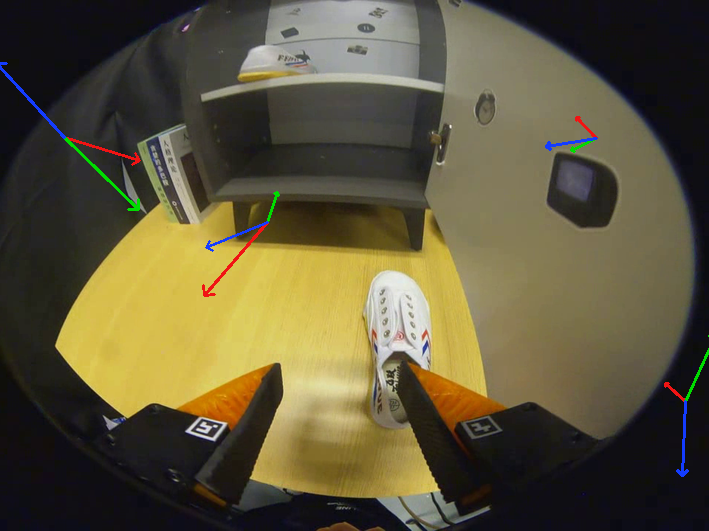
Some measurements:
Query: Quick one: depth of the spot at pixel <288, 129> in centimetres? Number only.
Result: 48.8
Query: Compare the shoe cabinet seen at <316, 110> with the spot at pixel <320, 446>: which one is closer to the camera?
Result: spot at pixel <320, 446>
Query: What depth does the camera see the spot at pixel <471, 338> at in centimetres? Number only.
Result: 30.1
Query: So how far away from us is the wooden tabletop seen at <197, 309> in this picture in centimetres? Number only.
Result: 32.1
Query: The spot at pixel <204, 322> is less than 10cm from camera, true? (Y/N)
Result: N
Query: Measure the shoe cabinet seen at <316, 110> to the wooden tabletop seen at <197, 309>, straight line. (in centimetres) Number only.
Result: 54.0
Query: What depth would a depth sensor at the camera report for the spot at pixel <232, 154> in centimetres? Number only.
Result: 35.4
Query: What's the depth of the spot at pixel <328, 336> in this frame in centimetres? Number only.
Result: 30.5
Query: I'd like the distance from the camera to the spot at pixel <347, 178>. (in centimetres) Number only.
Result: 36.6
